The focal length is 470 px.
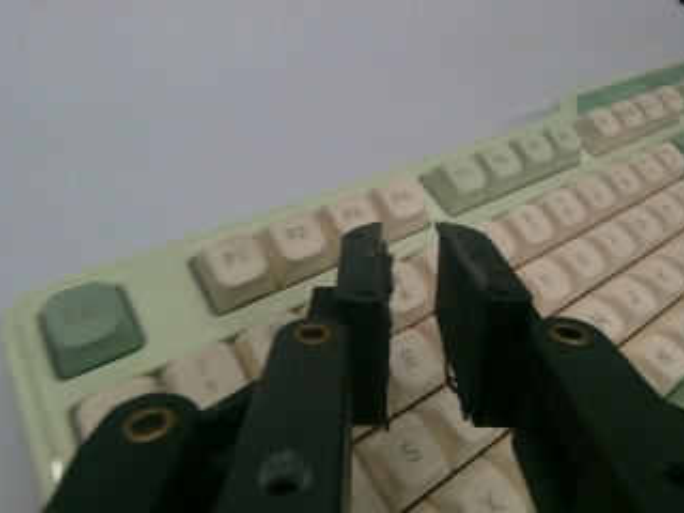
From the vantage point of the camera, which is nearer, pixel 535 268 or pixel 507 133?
pixel 535 268

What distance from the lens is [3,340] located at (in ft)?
0.374

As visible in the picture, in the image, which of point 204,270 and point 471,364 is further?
point 204,270

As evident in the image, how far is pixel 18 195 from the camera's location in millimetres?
178

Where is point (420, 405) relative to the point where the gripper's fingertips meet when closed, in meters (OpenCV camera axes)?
(0.005, 0.036, 0.006)

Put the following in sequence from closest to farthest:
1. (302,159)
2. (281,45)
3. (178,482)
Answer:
(178,482) < (302,159) < (281,45)

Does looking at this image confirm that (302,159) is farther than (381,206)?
Yes

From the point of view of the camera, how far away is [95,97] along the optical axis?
219mm

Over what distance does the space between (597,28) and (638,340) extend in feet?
1.051

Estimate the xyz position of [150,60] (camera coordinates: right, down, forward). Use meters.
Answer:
(-0.098, -0.101, 0.243)

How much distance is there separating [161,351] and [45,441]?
0.095 ft

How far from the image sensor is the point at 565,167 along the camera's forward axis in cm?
18.7

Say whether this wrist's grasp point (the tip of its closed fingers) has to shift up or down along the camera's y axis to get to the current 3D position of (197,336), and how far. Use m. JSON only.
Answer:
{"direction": "down", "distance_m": 0.019}

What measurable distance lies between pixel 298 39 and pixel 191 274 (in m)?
0.200

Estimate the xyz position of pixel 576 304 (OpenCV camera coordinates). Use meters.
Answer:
(0.075, 0.015, 0.145)

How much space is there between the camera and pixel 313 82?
0.826 ft

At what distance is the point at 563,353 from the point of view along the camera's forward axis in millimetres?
66

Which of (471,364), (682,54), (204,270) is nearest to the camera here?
(471,364)

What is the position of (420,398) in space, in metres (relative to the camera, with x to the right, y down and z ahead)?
(0.020, 0.037, 0.119)

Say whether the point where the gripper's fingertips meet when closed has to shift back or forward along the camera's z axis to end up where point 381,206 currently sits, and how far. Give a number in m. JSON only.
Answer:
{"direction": "forward", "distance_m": 0.035}

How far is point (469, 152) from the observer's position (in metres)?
0.171

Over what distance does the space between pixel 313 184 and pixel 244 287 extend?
3.56 inches

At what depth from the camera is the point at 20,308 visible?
118 mm

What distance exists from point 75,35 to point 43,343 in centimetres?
20.3

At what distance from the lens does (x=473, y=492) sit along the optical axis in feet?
0.341

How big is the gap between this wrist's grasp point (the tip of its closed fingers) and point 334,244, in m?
0.032

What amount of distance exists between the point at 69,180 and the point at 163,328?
101 millimetres
